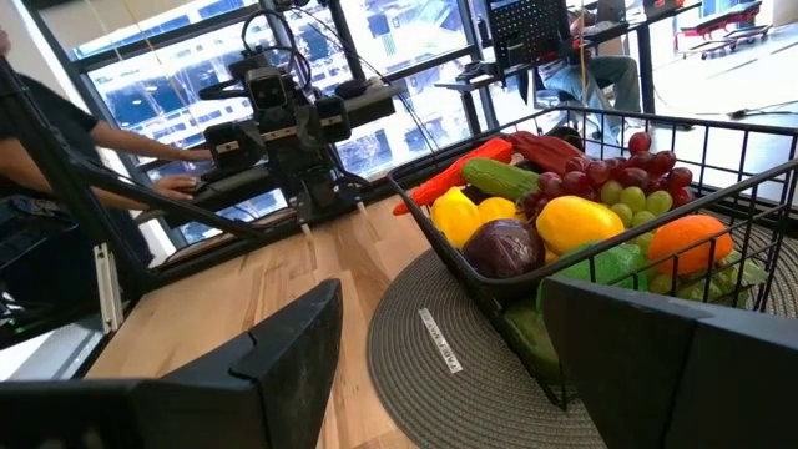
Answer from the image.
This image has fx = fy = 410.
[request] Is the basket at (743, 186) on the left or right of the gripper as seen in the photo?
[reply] Should be right.
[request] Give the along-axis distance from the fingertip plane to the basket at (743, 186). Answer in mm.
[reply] About 109 millimeters, forward only.
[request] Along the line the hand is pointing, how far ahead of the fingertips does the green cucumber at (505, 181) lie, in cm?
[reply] 29.8 centimeters from the fingertips.
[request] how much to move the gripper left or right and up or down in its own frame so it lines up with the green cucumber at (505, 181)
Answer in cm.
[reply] You'd move 8.7 centimeters right and 4.5 centimeters down.
